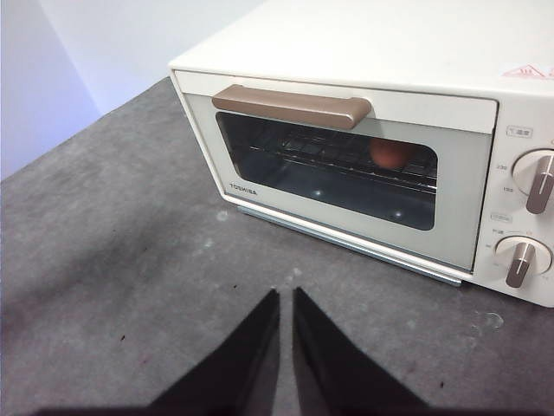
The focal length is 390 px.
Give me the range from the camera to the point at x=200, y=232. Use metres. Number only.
0.495
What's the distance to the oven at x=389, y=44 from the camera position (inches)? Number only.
11.8
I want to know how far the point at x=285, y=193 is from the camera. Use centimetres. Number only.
42.3
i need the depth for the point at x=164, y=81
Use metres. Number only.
0.908
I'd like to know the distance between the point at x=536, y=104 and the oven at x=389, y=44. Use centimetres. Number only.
12.2
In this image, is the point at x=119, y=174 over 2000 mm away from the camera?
no
